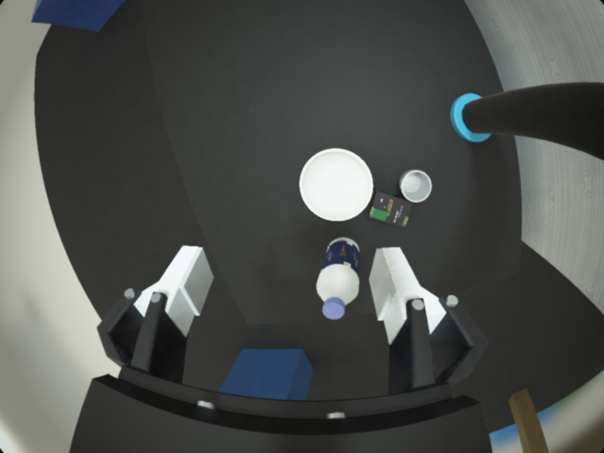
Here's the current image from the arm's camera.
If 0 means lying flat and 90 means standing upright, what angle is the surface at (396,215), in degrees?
0 deg
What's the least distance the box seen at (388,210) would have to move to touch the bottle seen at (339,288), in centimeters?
6.1cm
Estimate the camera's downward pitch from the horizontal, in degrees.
66 deg
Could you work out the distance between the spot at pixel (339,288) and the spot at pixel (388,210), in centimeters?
17.5cm
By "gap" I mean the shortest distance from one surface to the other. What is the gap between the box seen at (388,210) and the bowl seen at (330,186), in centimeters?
1.2cm
